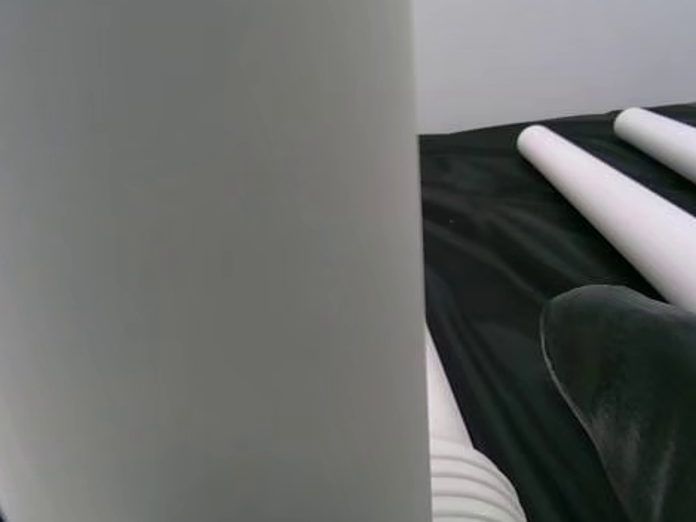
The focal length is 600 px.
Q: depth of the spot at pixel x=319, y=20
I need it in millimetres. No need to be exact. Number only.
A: 44
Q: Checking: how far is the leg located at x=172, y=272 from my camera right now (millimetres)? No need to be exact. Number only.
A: 47
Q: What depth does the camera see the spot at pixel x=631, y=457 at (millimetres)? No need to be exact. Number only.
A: 75
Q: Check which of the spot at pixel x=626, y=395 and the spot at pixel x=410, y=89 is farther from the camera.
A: spot at pixel x=626, y=395
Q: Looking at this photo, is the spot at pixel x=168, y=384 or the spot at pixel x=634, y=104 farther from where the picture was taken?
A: spot at pixel x=634, y=104
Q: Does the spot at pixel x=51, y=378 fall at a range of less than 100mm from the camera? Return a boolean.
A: true
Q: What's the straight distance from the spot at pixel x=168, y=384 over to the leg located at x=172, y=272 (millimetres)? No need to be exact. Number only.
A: 10
